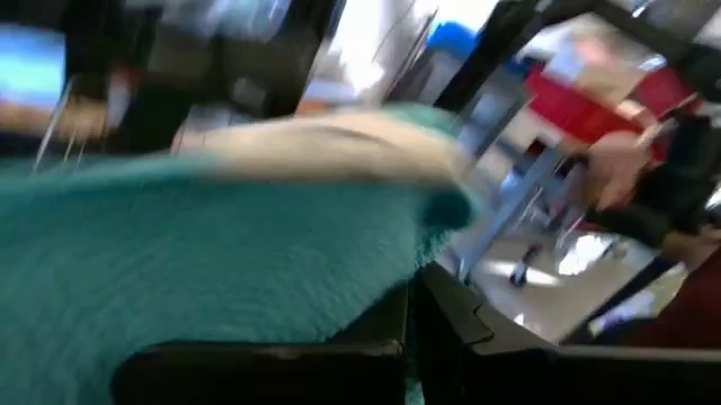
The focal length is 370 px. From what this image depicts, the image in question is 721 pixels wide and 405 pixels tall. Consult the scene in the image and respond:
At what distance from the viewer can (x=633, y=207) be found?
1.532 ft

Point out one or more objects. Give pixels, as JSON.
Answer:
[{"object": "teal towel", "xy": [204, 259]}]

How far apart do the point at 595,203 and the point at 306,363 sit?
581mm

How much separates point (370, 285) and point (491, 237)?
2143mm

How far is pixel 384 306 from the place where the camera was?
7.0 cm

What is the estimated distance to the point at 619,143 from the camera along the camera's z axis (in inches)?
20.15

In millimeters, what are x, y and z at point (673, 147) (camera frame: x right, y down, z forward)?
(389, -73, 454)

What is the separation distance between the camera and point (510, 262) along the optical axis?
98.39 inches

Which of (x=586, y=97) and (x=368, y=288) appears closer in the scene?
(x=368, y=288)

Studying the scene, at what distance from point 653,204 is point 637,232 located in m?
0.04

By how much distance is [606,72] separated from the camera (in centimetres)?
159.6

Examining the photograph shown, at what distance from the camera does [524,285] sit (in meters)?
2.35

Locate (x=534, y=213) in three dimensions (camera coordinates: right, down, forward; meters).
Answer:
(1.099, 0.046, 2.337)

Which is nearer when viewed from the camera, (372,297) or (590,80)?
(372,297)

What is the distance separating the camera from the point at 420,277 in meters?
0.09

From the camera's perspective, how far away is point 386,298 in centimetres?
7.4

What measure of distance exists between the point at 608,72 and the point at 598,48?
4.69 inches

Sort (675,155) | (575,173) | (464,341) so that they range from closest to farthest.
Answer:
1. (464,341)
2. (675,155)
3. (575,173)
